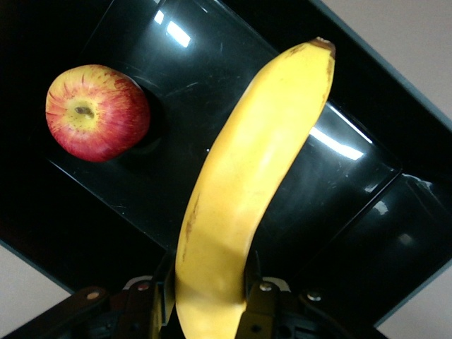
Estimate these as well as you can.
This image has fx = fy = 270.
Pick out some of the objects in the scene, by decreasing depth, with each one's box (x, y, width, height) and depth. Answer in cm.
1. black plastic bin: [0, 0, 452, 323], 25.9 cm
2. red apple: [46, 65, 104, 97], 19.2 cm

